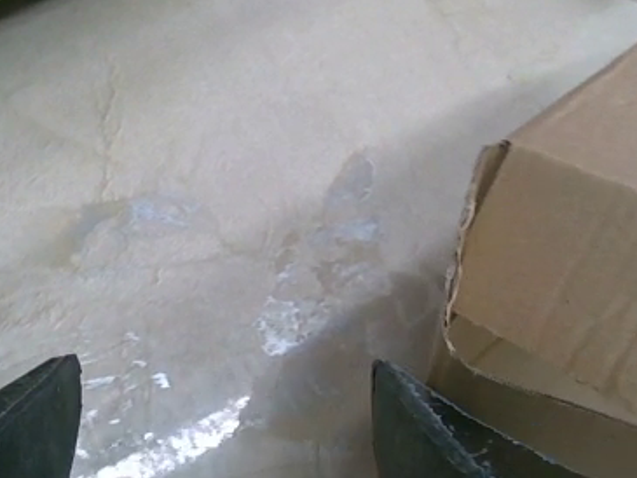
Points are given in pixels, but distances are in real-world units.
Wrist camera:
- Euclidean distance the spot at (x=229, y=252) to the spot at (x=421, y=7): 16.7 cm
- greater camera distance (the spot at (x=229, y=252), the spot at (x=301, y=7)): The spot at (x=301, y=7)
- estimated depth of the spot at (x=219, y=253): 22.2 cm
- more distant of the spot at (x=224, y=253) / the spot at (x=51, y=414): The spot at (x=224, y=253)
